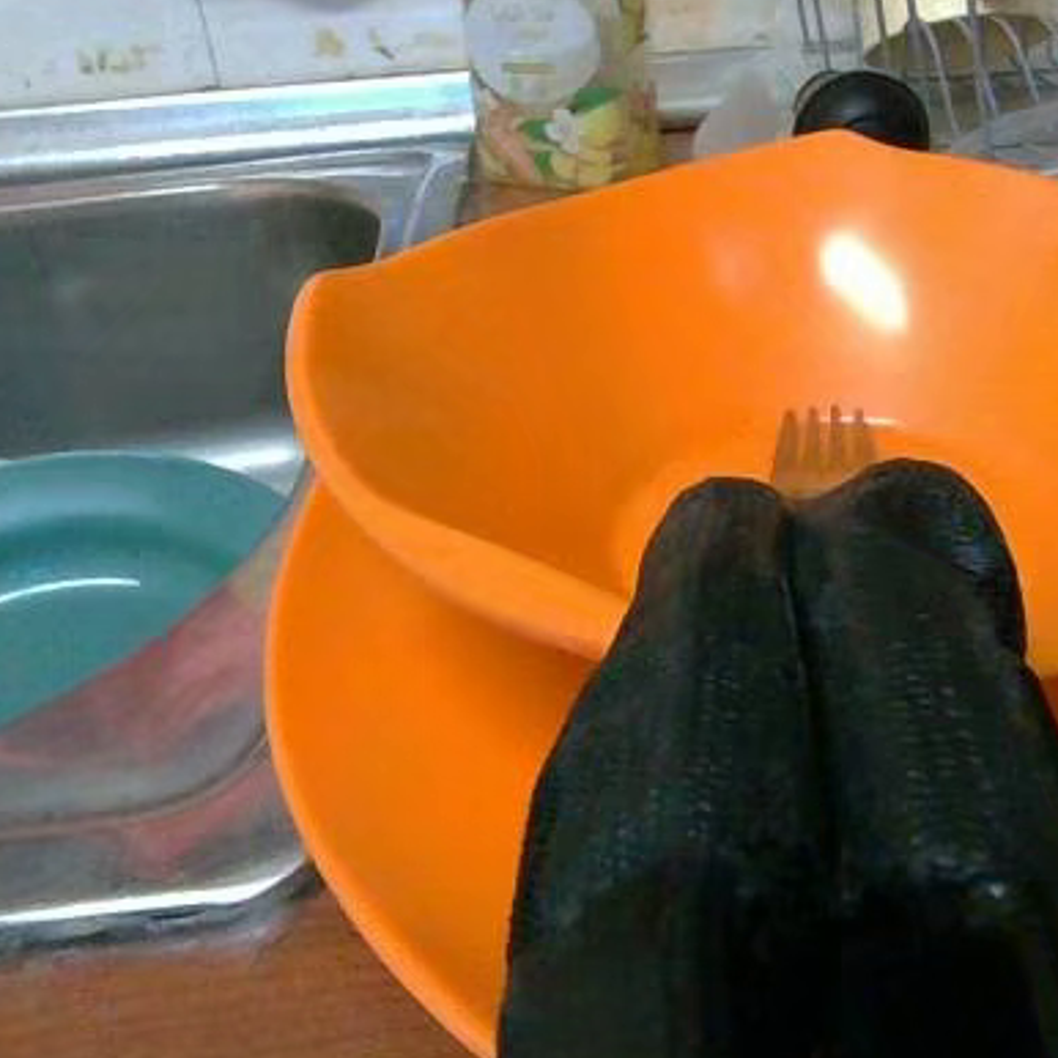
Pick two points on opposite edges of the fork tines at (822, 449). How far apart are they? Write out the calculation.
Actual size ≈ 2.5 cm
Edges: (773, 456), (876, 442)
Size in pixels = √((876 − 773)² + (456 − 442)²) = 104 px
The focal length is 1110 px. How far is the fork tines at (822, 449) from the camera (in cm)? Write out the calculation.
Depth = focal length × actual size / size in pixels = 1110 × 2.5 / 104 = 26.7 cm
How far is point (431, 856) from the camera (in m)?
0.169
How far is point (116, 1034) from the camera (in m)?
0.161
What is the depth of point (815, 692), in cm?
6.9
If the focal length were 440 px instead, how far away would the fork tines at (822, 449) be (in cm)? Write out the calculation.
Depth = focal length × actual size / size in pixels = 440 × 2.5 / 104 = 10.6 cm
